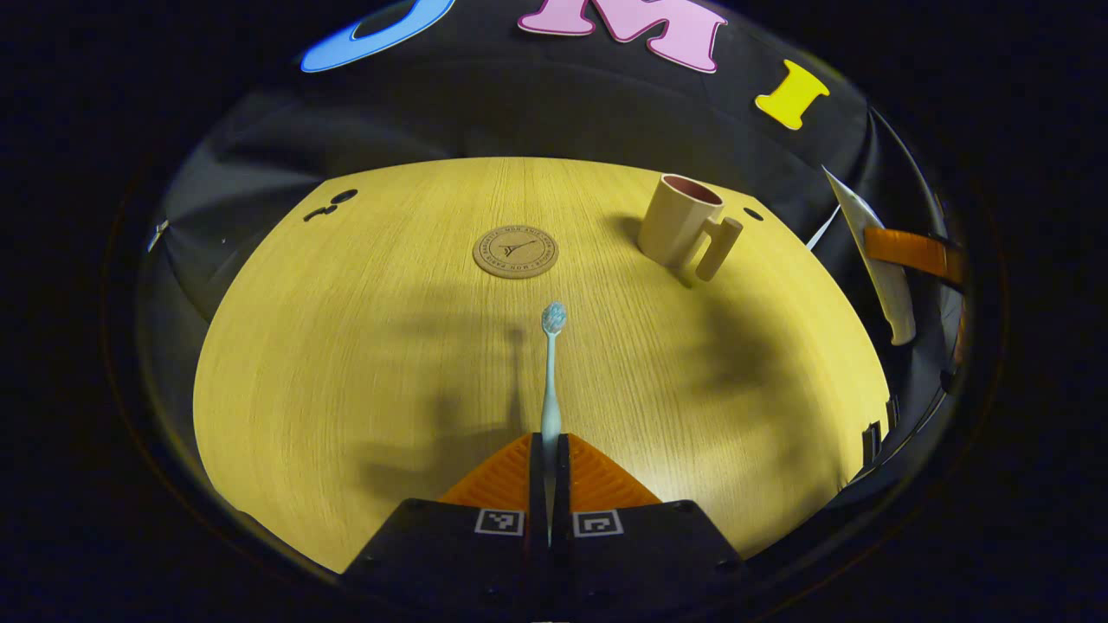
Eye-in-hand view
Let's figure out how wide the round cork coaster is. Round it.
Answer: 9 centimetres
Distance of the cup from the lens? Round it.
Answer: 23 centimetres
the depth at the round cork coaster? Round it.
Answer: 28 centimetres
